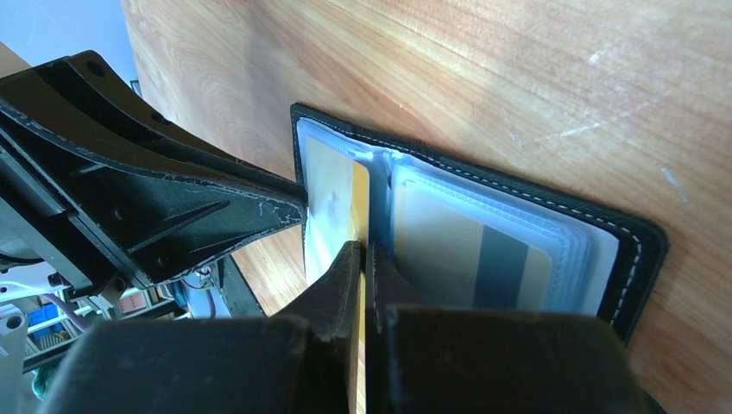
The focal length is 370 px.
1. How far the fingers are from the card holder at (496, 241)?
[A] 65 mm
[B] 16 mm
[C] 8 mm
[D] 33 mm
A
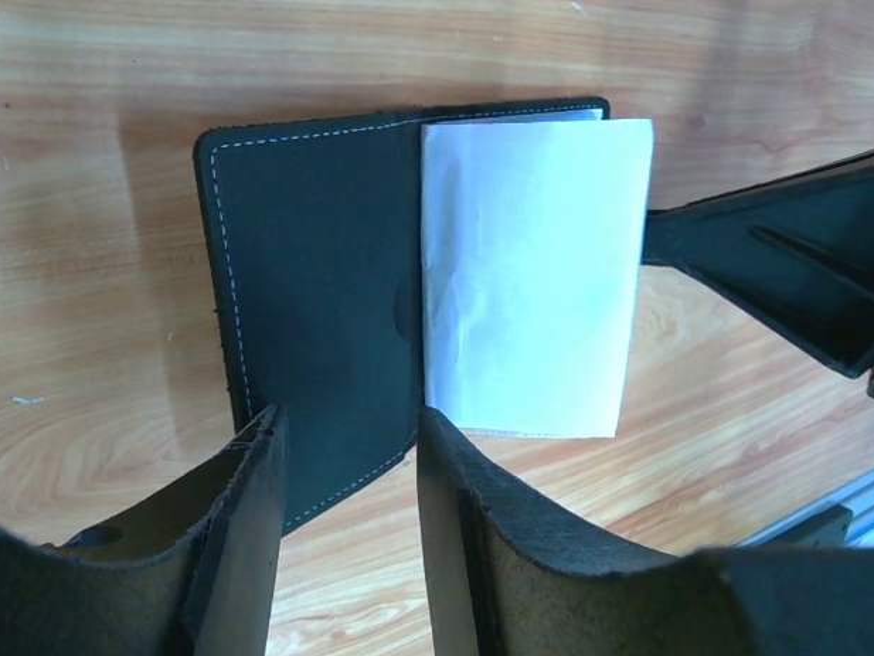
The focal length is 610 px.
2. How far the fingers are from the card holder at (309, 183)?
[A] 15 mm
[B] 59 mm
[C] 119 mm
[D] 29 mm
B
